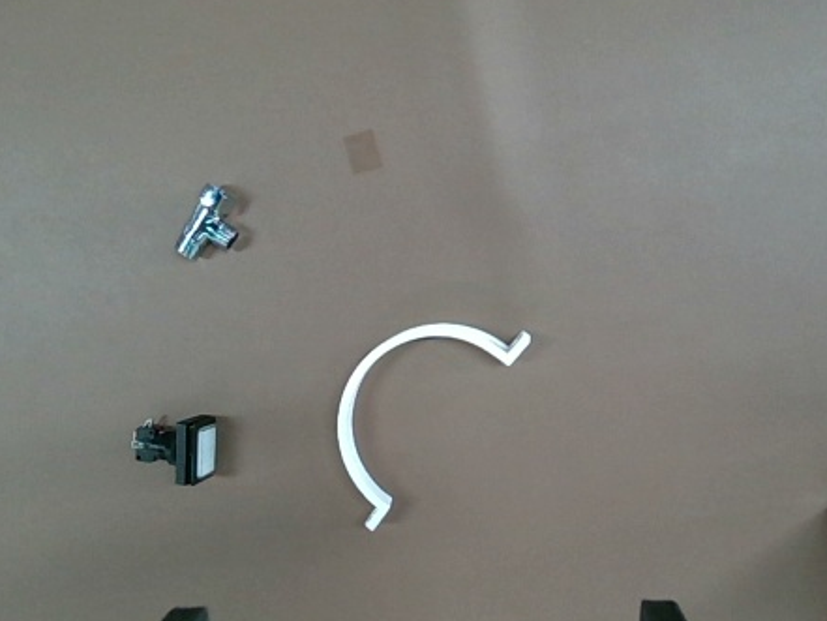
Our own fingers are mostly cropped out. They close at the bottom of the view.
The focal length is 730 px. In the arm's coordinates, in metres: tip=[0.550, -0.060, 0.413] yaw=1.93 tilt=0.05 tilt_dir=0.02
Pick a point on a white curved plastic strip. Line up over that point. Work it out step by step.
White curved plastic strip: at (503, 353)
Going straight down, the gripper lands at: (470, 352)
Offset right in the image ≈ 0.026 m
Offset up in the image ≈ 0.000 m
Image right, in the arm's axes = (cos(yaw), sin(yaw)) = (cos(1.93), sin(1.93)) = (-0.352, 0.936)
Image up, in the arm's axes = (-sin(yaw), cos(yaw)) = (-0.936, -0.352)
Move = offset right × image right + offset up × image up = 0.026 × (-0.352, 0.936) + 0.000 × (-0.936, -0.352) = (-0.009, 0.024) m
Goal = tip + move = (0.550, -0.060) + (-0.009, 0.024) = (0.541, -0.036) m
Distance to move = √((-0.009)² + 0.024²) = 0.026 m
Lined up before moving (within 0.02 m)? 0.026 ≥ 0.02, so no
